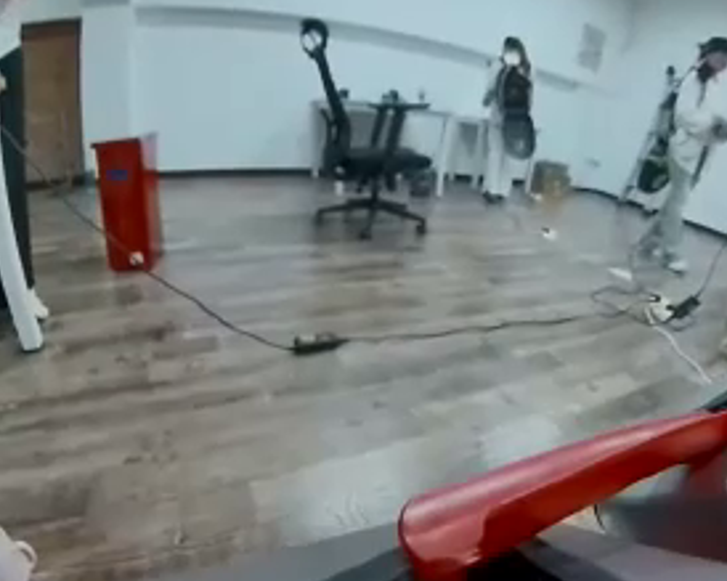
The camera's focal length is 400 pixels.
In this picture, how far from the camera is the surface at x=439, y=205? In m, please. 3.259 meters
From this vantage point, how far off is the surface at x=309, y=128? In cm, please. 397.4 centimeters
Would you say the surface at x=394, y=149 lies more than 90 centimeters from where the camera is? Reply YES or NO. YES
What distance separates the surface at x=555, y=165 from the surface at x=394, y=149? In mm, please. 3570 millimeters
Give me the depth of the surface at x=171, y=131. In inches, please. 142.4 inches
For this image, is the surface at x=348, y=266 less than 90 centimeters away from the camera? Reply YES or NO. NO
